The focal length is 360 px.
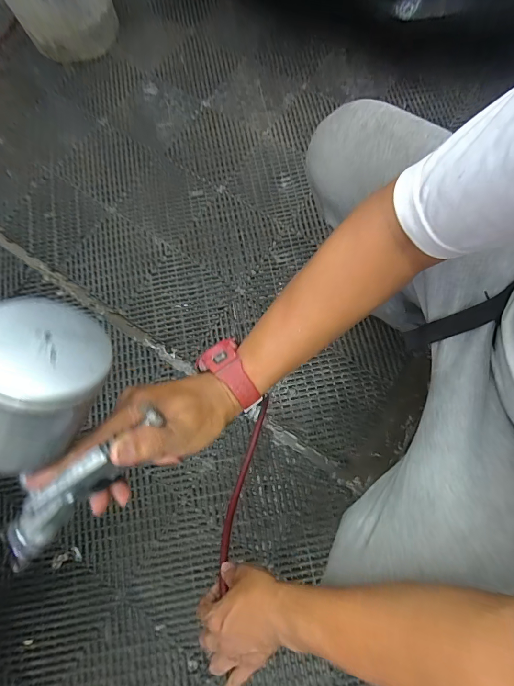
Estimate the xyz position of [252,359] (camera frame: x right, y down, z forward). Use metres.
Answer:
(-0.003, 0.015, 0.351)

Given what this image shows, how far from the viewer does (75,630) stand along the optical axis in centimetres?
70.9

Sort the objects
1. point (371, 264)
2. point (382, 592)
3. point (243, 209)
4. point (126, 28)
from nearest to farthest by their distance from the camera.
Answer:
1. point (371, 264)
2. point (382, 592)
3. point (243, 209)
4. point (126, 28)

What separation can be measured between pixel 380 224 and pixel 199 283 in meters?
0.60

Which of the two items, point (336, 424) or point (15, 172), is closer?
point (336, 424)

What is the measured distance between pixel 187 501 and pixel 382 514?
44.3 centimetres

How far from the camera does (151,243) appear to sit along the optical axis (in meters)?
0.89

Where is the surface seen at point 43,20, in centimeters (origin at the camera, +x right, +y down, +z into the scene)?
(-54.4, -82.9, 92.0)

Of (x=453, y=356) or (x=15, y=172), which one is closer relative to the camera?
(x=453, y=356)

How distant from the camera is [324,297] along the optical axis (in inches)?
12.93

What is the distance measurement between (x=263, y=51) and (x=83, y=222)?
2.278 ft

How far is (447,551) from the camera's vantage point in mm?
384

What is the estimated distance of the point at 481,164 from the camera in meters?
0.23

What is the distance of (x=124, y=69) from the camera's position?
39.56 inches

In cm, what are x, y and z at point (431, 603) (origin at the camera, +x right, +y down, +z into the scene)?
(15.2, 22.4, 31.8)

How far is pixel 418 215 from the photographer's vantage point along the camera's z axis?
28.1 centimetres

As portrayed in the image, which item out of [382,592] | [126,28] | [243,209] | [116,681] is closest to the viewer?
[382,592]

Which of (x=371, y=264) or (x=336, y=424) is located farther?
(x=336, y=424)

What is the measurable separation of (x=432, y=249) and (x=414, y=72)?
3.078 ft

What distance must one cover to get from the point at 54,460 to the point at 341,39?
1.19m

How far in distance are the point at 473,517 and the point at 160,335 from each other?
667 millimetres

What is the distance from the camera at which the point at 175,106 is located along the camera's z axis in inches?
38.60

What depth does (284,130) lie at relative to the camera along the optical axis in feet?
3.13
